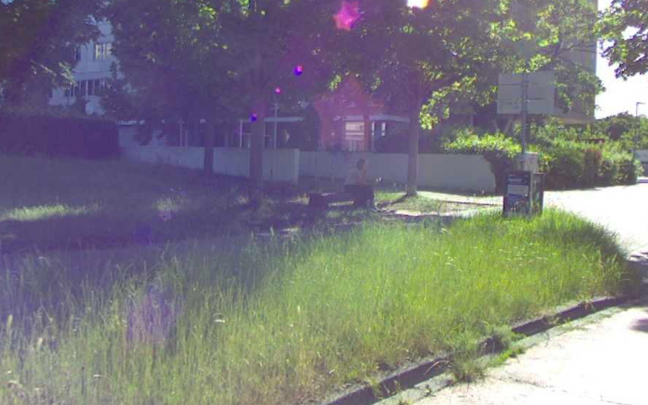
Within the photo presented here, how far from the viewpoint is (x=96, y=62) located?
7204 cm

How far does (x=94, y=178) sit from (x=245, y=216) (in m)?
7.92

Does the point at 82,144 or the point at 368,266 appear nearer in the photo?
the point at 368,266

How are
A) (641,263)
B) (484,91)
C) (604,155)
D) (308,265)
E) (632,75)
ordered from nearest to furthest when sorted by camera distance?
1. (308,265)
2. (641,263)
3. (632,75)
4. (484,91)
5. (604,155)

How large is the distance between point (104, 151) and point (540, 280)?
25.7 metres

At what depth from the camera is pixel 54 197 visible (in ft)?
49.3

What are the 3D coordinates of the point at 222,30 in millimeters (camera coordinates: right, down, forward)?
(-2016, -3263, 13964)

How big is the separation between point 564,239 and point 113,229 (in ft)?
20.6

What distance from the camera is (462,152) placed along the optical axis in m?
28.2

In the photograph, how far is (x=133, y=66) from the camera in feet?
76.8

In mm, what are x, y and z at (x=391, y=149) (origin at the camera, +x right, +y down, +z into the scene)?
(2593, -2059, 29764)

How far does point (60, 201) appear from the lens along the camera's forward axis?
14.8m

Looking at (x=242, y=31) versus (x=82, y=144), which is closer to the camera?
(x=242, y=31)

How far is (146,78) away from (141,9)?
1107 cm

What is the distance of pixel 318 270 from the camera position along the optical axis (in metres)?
6.96

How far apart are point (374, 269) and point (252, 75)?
28.7 feet

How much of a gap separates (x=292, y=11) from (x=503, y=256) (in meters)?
7.36

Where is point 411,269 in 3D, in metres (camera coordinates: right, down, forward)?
(0.72, 0.56, 6.53)

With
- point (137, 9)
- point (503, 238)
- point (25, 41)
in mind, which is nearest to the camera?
point (25, 41)

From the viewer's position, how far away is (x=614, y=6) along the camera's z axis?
17993 millimetres

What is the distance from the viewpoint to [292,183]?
975 inches

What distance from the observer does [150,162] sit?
91.1ft

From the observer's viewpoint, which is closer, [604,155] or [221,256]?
[221,256]
